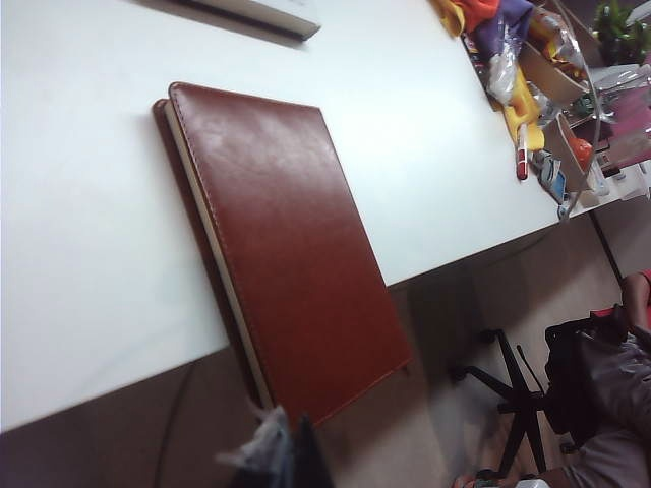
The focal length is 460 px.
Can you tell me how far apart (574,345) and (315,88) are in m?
1.579

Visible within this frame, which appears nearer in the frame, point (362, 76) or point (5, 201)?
point (5, 201)

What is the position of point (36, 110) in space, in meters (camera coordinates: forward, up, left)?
(0.229, 0.067, 0.147)

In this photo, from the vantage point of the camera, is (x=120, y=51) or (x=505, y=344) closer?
(x=120, y=51)

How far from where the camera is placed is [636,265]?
4262 millimetres

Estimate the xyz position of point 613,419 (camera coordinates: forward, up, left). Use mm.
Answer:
(1450, -546, -875)

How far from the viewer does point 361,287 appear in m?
0.340

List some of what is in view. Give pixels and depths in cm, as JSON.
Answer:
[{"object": "red book", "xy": [295, 254], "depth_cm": 29.8}]

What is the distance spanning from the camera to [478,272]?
2285 millimetres

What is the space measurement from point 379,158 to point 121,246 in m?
0.296

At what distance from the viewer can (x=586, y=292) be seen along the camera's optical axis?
11.589ft

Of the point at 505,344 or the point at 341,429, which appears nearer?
the point at 341,429

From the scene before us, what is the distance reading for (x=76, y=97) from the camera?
248 millimetres

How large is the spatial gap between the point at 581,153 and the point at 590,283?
316.8 cm

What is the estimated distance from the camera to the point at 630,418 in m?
1.389

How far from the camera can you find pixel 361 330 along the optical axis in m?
0.322

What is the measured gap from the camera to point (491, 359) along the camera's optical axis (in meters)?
2.071

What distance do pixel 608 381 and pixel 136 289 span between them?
1.612 metres
